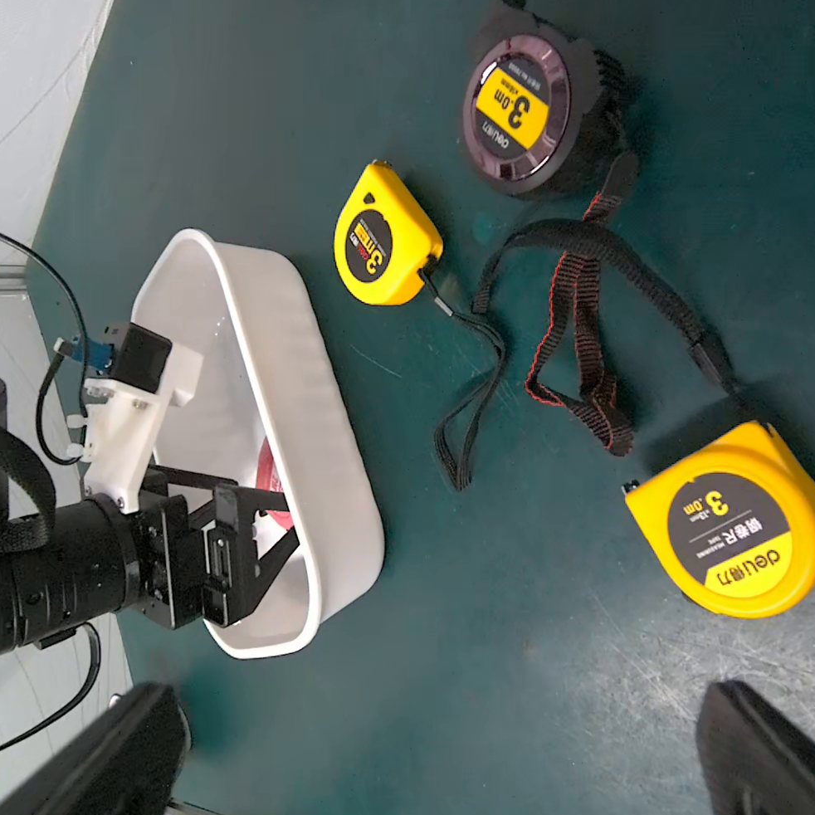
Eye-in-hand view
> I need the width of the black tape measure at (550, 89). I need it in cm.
6.3 centimeters.
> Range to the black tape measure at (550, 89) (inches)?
7.9 inches.
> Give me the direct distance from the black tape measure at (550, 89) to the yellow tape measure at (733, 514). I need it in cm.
15.3 centimeters.
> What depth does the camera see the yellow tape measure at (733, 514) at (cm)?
18.8 centimeters.
